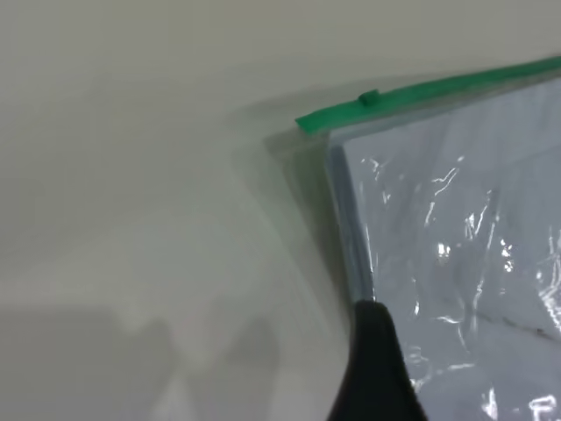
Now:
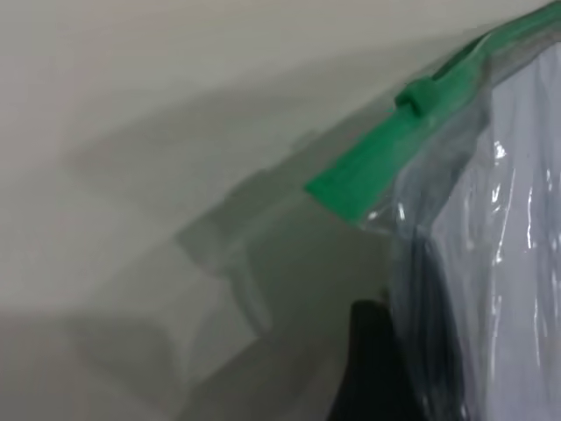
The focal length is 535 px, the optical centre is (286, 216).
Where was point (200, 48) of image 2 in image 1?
[296, 67]
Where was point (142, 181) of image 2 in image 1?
[256, 128]
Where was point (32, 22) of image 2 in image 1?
[219, 49]
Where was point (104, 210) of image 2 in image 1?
[238, 138]
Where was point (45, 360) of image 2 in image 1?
[205, 193]
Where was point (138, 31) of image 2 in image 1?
[266, 56]
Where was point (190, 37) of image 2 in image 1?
[292, 61]
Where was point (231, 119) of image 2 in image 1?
[307, 105]
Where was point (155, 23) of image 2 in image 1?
[275, 53]
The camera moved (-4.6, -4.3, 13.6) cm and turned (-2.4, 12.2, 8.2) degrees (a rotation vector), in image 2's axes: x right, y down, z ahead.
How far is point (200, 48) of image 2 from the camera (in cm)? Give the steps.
In image 1: (296, 67)
Lens distortion: small
Without the rotation = (296, 67) rotated by (2.4, -12.2, -8.2) degrees = (156, 47)
Parallax in x = 156 - 200 = -44 px
Pixels from centre = 156 - 286 = -130 px
Depth = (focal length * move right - pixels from centre * move ahead) / parallax = (535 * (-4.6) - (-130) * 13.6) / (-44) = (-2461 - (-1768)) / (-44) = -693 / (-44) = 15.8 cm
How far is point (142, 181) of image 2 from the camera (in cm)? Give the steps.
In image 1: (256, 128)
Lens distortion: small
Without the rotation = (256, 128) rotated by (2.4, -12.2, -8.2) degrees = (123, 115)
Parallax in y = 115 - 181 = -66 px
Pixels from centre = 115 - 216 = -101 px
Depth = (focal length * move down - pixels from centre * move ahead) / parallax = (535 * (-4.3) - (-101) * 13.6) / (-66) = (-2300.5 - (-1373.6)) / (-66) = -926.9 / (-66) = 14.0 cm
